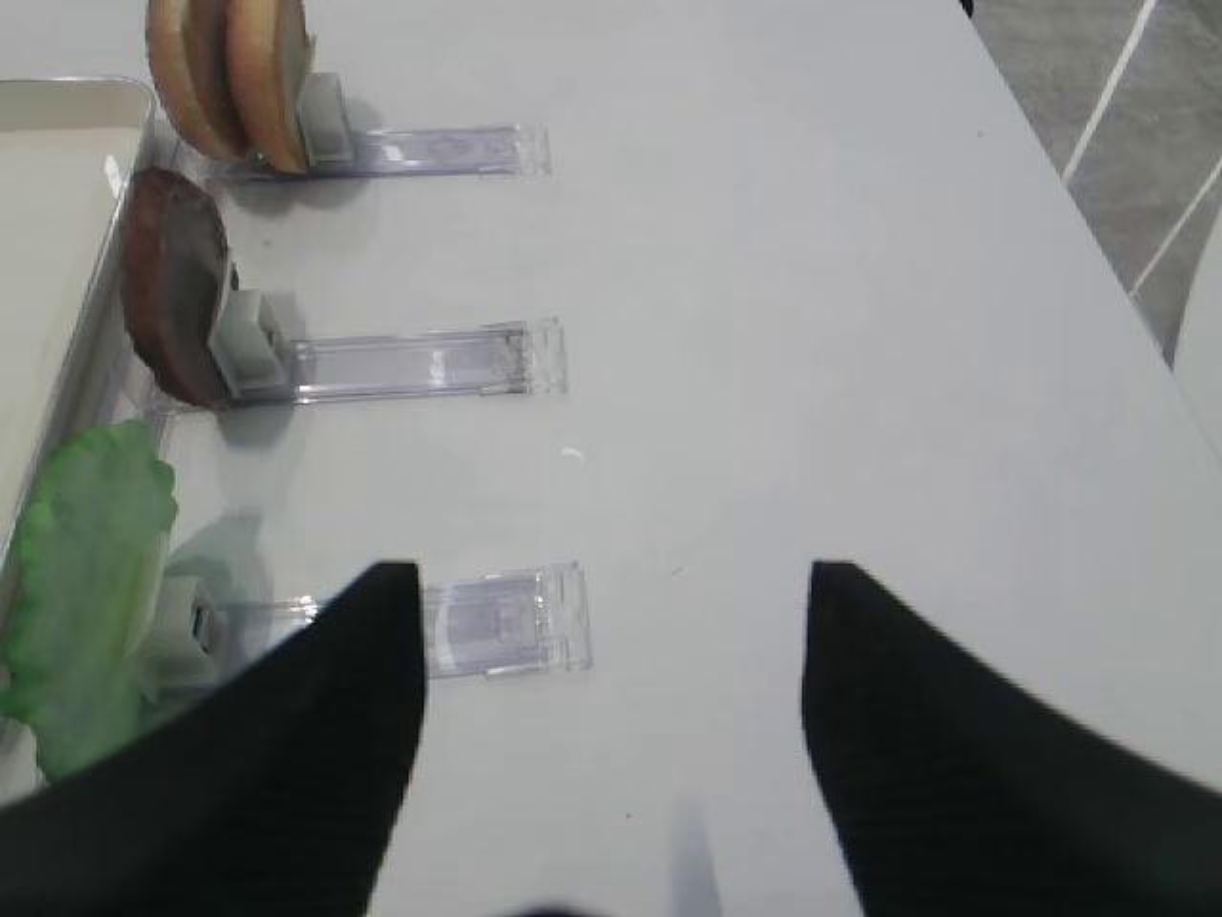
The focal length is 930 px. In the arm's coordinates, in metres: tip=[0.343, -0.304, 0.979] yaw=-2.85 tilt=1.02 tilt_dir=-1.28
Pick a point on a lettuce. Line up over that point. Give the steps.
Lettuce: pixel (86, 575)
Going straight down, the gripper lands at: (605, 914)
Offset right in the image ≈ -0.145 m
Offset up in the image ≈ 0.070 m
Image right, in the arm's axes = (cos(yaw), sin(yaw)) = (cos(-2.85), sin(-2.85)) = (-0.958, -0.287)
Image up, in the arm's axes = (-sin(yaw), cos(yaw)) = (0.287, -0.958)
Move = offset right × image right + offset up × image up = -0.145 × (-0.958, -0.287) + 0.070 × (0.287, -0.958) = (0.159, -0.025) m
Target = tip + move = (0.343, -0.304) + (0.159, -0.025) = (0.502, -0.329) m
Length of the move = √(0.159² + (-0.025)²) = 0.161 m
Lined up to begin with (within 0.02 m)? 0.161 ≥ 0.02, so no
